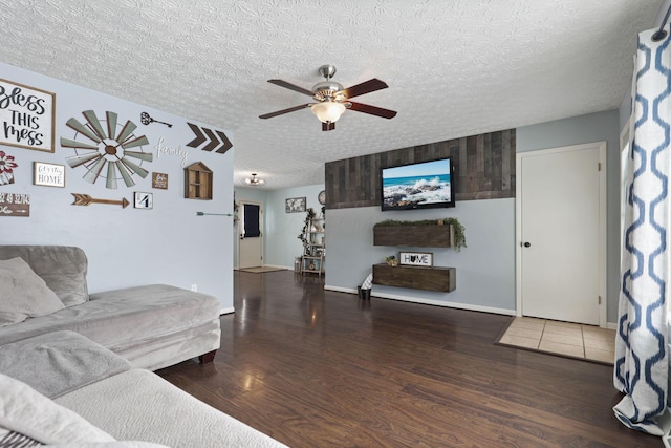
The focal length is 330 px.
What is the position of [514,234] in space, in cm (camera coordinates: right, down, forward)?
(225, 13, 418)

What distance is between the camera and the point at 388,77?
2.76 meters

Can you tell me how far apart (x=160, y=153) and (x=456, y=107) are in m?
3.17

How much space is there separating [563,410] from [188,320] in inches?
102

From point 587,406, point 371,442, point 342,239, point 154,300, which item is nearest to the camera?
point 371,442

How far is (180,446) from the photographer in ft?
2.77

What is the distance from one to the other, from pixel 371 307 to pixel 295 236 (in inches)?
191

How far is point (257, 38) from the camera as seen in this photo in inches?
87.0

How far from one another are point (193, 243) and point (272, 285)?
111 inches

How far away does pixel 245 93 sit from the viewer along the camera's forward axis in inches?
121

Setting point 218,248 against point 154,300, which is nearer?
point 154,300

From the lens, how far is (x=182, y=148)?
3779 millimetres

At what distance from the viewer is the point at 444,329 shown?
361 cm

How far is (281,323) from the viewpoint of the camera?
12.5 ft

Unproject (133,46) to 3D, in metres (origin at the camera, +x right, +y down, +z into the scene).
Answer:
(-1.41, -1.24, 2.32)

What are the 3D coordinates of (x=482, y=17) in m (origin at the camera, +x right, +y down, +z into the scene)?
(0.90, -1.26, 2.02)

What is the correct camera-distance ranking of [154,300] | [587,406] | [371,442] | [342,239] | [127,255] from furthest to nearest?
1. [342,239]
2. [127,255]
3. [154,300]
4. [587,406]
5. [371,442]

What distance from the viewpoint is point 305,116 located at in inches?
146

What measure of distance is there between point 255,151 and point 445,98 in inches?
123

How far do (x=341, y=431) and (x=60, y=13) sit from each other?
2.90 meters

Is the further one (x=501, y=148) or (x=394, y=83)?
(x=501, y=148)

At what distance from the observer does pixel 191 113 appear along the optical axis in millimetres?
3623

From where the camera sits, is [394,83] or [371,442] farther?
[394,83]
